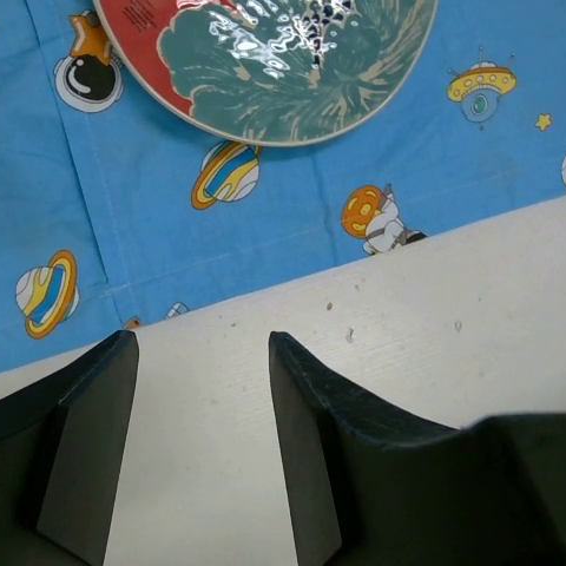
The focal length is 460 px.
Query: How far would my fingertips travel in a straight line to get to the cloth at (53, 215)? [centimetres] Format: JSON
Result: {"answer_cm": 17.5}
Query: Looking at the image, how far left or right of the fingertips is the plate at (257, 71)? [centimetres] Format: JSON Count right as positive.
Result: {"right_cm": 3.1}
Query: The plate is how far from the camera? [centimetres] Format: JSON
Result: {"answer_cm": 28.6}
